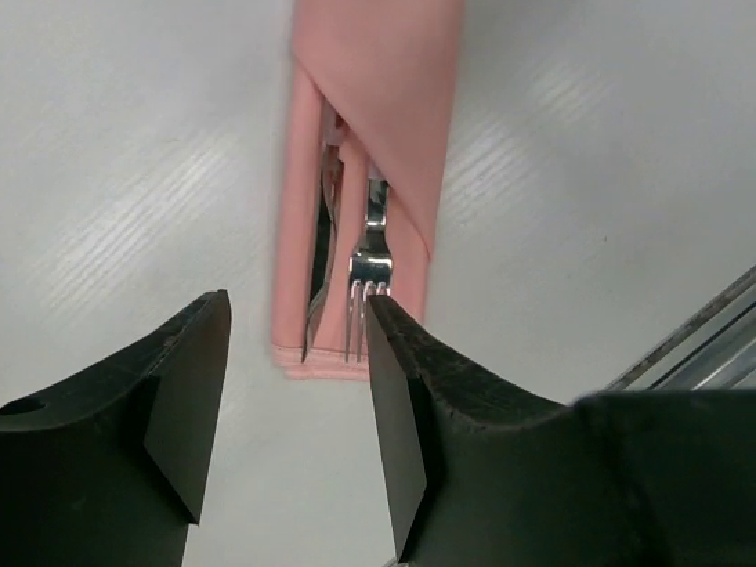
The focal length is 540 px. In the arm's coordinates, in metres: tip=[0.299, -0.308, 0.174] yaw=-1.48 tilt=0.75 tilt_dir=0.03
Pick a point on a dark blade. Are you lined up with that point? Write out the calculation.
Dark blade: at (321, 256)
Where the gripper would land if lowered straight down: (291, 235)
Error right in the picture ~ 0.016 m
Error up in the picture ~ -0.012 m
Picture right, in the arm's axes = (cos(yaw), sin(yaw)) = (cos(-1.48), sin(-1.48)) = (0.091, -0.996)
Picture up, in the arm's axes = (-sin(yaw), cos(yaw)) = (0.996, 0.091)
Move = error right * picture right + error up * picture up = 0.016 * (0.091, -0.996) + (-0.012) * (0.996, 0.091) = (-0.010, -0.017) m
Target = tip + move = (0.299, -0.308) + (-0.010, -0.017) = (0.289, -0.325) m
Length of the move = sqrt((-0.010)**2 + (-0.017)**2) = 0.01972 m
Lined up (within 0.02 m)? 0.01972 < 0.02, so yes
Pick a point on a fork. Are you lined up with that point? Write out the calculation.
Fork: at (366, 274)
Where the gripper would land if lowered straight down: (291, 235)
Error right in the picture ~ 0.041 m
Error up in the picture ~ -0.022 m
Picture right, in the arm's axes = (cos(yaw), sin(yaw)) = (cos(-1.48), sin(-1.48)) = (0.091, -0.996)
Picture up, in the arm's axes = (-sin(yaw), cos(yaw)) = (0.996, 0.091)
Move = error right * picture right + error up * picture up = 0.041 * (0.091, -0.996) + (-0.022) * (0.996, 0.091) = (-0.018, -0.043) m
Target = tip + move = (0.299, -0.308) + (-0.018, -0.043) = (0.281, -0.351) m
Length of the move = sqrt((-0.018)**2 + (-0.043)**2) = 0.047 m
Lined up (within 0.02 m)? 0.047 >= 0.02, so no
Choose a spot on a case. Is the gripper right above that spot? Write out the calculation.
Case: at (380, 69)
Where the gripper would land if lowered straight down: (291, 235)
Error right in the picture ~ 0.046 m
Error up in the picture ~ 0.083 m
Picture right, in the arm's axes = (cos(yaw), sin(yaw)) = (cos(-1.48), sin(-1.48)) = (0.091, -0.996)
Picture up, in the arm's axes = (-sin(yaw), cos(yaw)) = (0.996, 0.091)
Move = error right * picture right + error up * picture up = 0.046 * (0.091, -0.996) + 0.083 * (0.996, 0.091) = (0.087, -0.038) m
Target = tip + move = (0.299, -0.308) + (0.087, -0.038) = (0.386, -0.346) m
Length of the move = sqrt(0.087**2 + (-0.038)**2) = 0.095 m
Lined up (within 0.02 m)? 0.095 >= 0.02, so no
